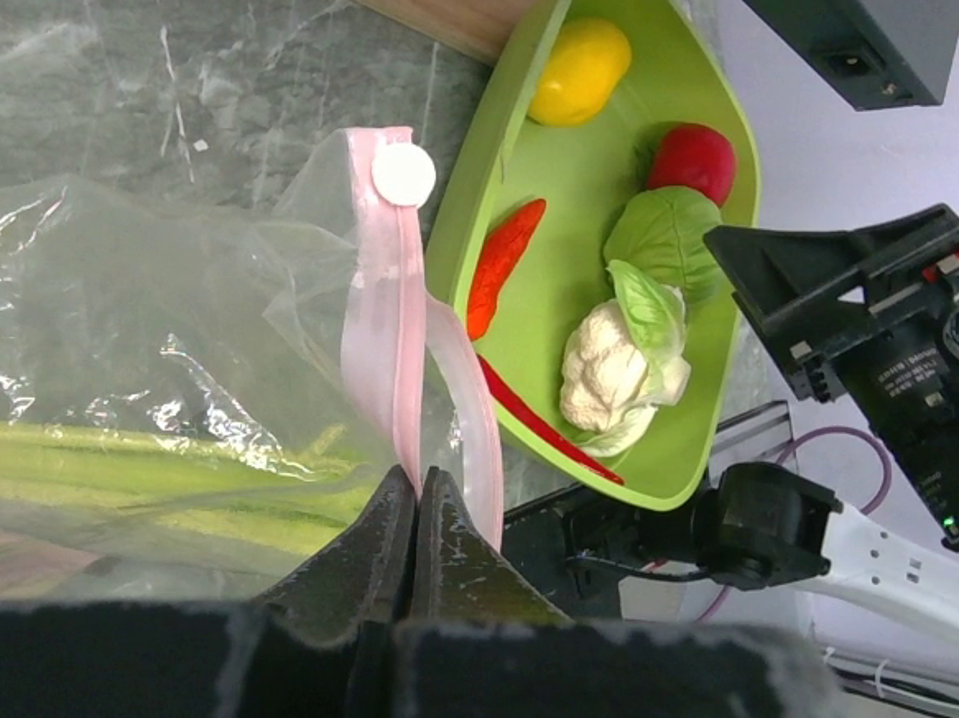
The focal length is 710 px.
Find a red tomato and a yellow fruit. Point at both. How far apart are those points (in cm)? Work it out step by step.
Red tomato: pixel (696, 163), depth ≈ 56.6 cm
Yellow fruit: pixel (589, 56), depth ≈ 49.2 cm
Gap across the image ≈ 11.1 cm
Depth gap = 56.6 - 49.2 = 7.4 cm
Total distance = √(gap across the image² + depth gap²) = √(11.1² + 7.4²) = 13.3 cm
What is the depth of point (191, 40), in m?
0.38
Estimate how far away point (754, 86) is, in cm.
74.3
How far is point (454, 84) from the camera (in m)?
0.50
